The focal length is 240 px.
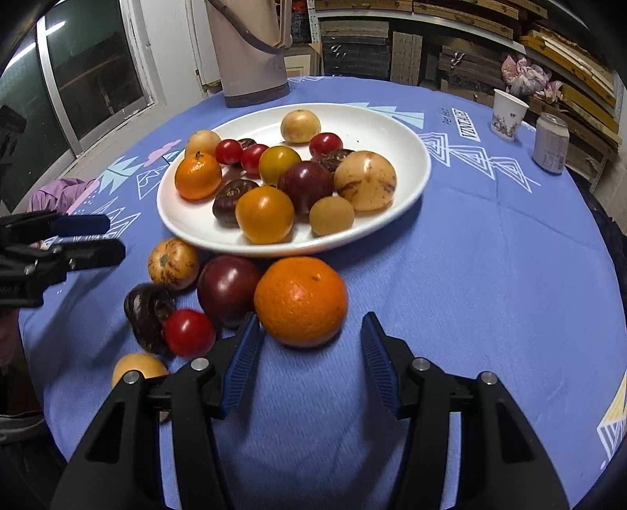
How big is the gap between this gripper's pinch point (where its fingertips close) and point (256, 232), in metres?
0.065

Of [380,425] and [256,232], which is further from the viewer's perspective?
[256,232]

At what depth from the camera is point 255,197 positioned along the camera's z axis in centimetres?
14.5

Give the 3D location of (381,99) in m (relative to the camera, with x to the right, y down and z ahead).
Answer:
(0.143, -0.315, 0.387)

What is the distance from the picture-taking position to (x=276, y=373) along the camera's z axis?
12.1 cm

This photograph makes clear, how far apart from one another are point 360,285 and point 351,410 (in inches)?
2.99

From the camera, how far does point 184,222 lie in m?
0.181

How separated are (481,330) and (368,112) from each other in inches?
10.26

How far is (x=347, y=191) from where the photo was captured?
6.21 inches

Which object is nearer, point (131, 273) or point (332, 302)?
point (332, 302)

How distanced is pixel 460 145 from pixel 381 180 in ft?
0.735

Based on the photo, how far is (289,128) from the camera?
238 millimetres

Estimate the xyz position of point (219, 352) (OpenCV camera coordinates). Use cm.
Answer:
(-3.6, 3.7, 8.6)

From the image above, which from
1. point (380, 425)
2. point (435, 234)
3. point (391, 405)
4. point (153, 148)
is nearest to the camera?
point (391, 405)

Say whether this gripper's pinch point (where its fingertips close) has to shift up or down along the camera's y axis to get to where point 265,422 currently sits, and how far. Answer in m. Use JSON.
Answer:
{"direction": "down", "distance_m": 0.049}

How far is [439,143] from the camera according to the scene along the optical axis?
0.863 ft

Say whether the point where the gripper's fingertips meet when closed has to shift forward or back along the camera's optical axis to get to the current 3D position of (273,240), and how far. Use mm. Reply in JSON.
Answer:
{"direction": "forward", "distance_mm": 22}

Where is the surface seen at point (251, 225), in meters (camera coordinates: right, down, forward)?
(-0.036, -0.020, 0.146)

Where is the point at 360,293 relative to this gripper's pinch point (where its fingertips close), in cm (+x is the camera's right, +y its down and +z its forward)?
(3.0, -1.5, 1.7)

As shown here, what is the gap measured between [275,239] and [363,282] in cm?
6.2

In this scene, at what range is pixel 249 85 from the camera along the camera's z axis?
0.406 metres

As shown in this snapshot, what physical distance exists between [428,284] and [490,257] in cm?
6.5

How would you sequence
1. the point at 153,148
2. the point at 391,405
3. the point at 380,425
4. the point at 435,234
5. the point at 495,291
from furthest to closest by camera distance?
the point at 153,148, the point at 435,234, the point at 495,291, the point at 380,425, the point at 391,405

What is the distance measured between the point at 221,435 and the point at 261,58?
572 mm

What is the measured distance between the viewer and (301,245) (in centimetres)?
12.8

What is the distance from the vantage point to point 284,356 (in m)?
0.126

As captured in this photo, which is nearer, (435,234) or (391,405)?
(391,405)
